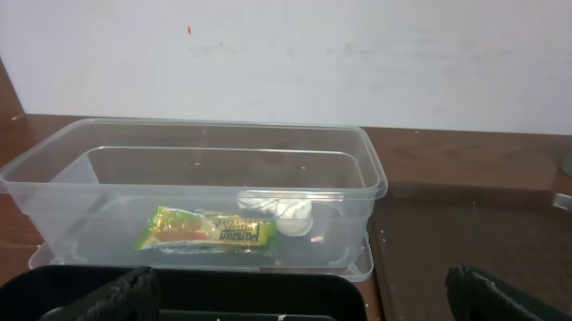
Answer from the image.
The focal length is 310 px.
Tell me if the tub at pixel 328,233 is further right than the fingers. Write 1 for yes and 0 for no. 1
What distance is the tub at pixel 328,233 from the camera at? approximately 27.3 cm
